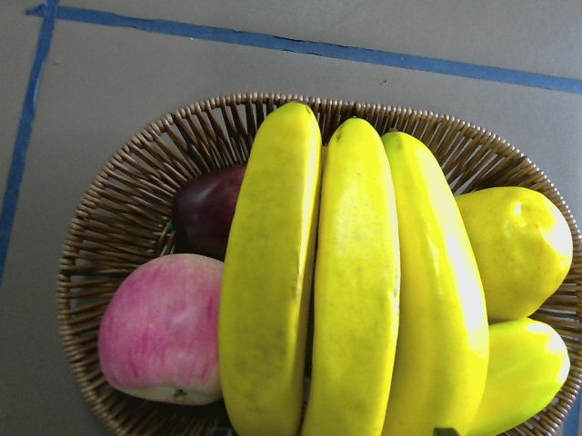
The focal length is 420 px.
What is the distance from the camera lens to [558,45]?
30.2 centimetres

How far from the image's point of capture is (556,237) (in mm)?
213

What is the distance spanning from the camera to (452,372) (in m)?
0.182

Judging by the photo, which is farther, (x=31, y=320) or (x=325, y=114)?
(x=31, y=320)

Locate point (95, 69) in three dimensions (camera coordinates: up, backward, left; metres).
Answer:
(0.104, -0.296, 0.138)

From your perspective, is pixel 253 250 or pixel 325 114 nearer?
pixel 253 250

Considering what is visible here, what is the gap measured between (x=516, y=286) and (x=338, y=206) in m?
0.102

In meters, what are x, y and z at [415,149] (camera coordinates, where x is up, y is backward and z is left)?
(0.036, -0.227, -0.066)

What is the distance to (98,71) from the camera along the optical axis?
0.969 ft

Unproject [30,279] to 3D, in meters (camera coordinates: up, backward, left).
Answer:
(-0.043, -0.285, 0.178)

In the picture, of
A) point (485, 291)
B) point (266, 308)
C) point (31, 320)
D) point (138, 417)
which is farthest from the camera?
point (31, 320)

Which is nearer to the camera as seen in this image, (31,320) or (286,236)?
(286,236)

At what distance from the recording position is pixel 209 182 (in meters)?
0.235

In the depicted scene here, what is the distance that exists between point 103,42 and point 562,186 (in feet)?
1.116

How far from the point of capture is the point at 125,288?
217 mm

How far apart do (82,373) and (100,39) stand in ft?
0.734

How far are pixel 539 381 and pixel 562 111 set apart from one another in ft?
0.632

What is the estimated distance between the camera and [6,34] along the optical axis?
0.296 meters

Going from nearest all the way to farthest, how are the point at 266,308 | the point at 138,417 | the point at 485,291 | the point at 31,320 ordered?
the point at 266,308 → the point at 485,291 → the point at 138,417 → the point at 31,320

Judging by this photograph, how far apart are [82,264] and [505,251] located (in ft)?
0.773

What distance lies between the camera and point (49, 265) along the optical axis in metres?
0.285

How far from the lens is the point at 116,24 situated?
0.298 meters

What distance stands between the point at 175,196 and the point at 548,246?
0.200 m
